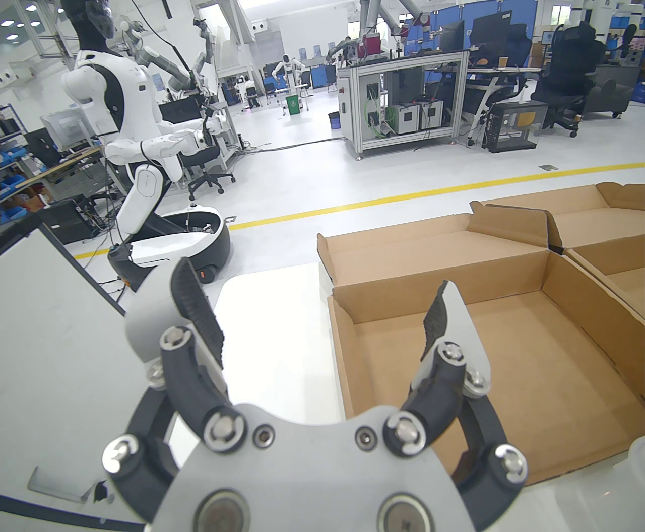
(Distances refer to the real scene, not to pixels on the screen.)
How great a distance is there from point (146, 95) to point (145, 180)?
0.41 meters

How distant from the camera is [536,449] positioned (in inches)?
8.16

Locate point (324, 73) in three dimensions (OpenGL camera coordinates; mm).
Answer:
(253, 4687, -5598)

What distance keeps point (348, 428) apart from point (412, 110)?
10.342 feet

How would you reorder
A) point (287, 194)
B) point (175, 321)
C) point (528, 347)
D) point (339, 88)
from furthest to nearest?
point (339, 88) > point (287, 194) > point (528, 347) > point (175, 321)

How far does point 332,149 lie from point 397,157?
0.96 m

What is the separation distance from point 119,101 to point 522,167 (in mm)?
2934

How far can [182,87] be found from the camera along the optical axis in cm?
278.1

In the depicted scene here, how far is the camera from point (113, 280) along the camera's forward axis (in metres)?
1.77

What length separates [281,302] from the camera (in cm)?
43.0

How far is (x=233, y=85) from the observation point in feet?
18.69

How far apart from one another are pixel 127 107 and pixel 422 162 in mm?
2416

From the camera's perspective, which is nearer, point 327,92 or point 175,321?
point 175,321

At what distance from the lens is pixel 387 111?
2698 millimetres

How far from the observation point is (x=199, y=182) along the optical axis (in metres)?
2.87

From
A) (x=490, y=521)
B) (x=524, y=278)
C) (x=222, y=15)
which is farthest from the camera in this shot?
(x=222, y=15)

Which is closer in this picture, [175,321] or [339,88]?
[175,321]

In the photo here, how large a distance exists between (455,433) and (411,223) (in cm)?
43.6

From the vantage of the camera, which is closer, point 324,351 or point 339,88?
point 324,351

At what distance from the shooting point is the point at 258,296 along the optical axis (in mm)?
446

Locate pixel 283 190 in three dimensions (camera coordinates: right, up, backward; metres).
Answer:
(-0.311, 0.815, -2.491)

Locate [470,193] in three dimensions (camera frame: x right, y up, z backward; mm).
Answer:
(1226, 594, -1851)

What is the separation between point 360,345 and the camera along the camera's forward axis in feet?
1.06
